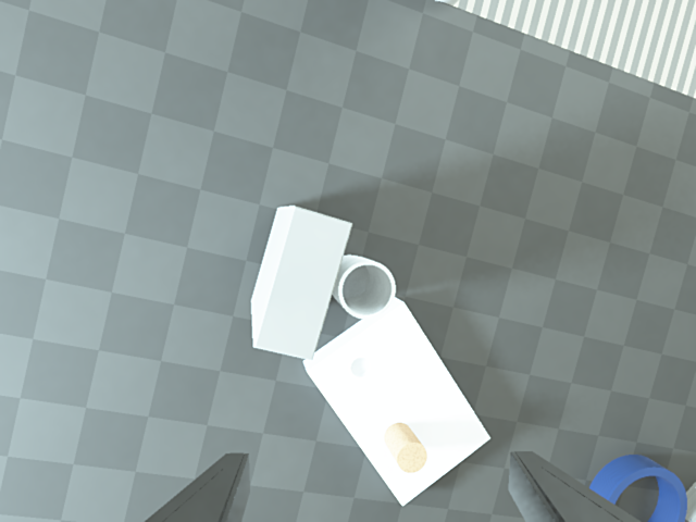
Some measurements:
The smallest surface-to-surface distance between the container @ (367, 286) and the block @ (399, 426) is 1.6 cm.
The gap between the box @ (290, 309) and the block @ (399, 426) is 4.1 cm.
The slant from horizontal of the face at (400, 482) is 0 degrees.
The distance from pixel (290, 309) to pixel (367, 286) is 14.9 cm.
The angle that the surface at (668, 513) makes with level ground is 90 degrees.
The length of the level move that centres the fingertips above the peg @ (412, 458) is 14.5 cm.
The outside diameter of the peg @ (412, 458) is 2.4 cm.
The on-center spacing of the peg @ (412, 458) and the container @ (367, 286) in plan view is 13.1 cm.
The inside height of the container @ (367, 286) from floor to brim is 5.9 cm.
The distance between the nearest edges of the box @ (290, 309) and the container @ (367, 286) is 1.8 cm.
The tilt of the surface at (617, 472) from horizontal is 90 degrees.
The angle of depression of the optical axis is 77 degrees.
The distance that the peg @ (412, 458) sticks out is 3.5 cm.
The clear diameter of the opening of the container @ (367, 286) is 3.5 cm.
